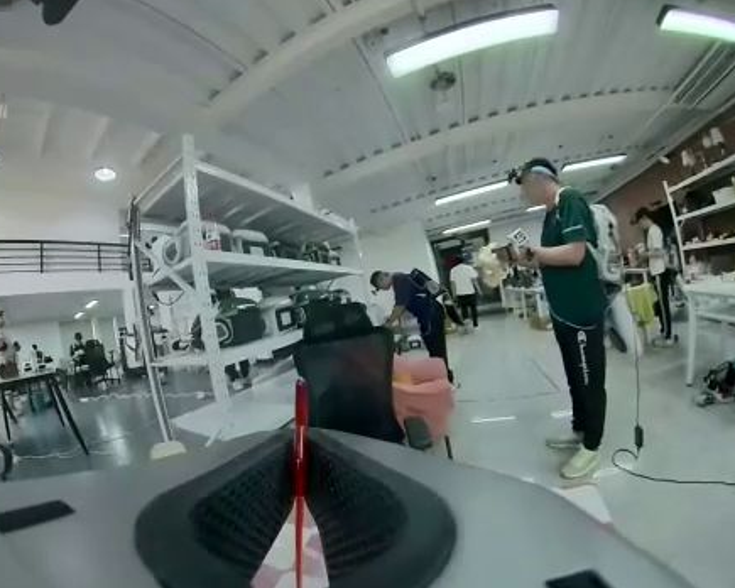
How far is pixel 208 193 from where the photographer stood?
3.715ft

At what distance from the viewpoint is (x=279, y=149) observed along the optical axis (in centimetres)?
254.7

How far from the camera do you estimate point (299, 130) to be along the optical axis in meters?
2.337

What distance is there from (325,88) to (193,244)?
191.0 centimetres

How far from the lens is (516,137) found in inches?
126.98

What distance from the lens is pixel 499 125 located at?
273.9 cm

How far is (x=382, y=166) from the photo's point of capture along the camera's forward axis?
127.72 inches

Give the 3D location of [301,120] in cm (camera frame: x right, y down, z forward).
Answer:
(-56.5, -172.2, 219.5)

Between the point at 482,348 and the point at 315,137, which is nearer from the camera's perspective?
the point at 315,137

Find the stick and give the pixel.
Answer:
(299, 526)

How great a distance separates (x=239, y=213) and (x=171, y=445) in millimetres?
1446

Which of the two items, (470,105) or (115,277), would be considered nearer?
(470,105)

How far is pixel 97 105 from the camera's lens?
0.881 meters

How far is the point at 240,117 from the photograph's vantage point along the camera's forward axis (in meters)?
1.862

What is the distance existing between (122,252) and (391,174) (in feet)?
23.597

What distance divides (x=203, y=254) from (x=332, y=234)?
177.9 centimetres

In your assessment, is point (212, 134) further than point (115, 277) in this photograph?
No

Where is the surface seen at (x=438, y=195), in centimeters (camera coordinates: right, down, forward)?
(146.8, -196.1, 507.2)
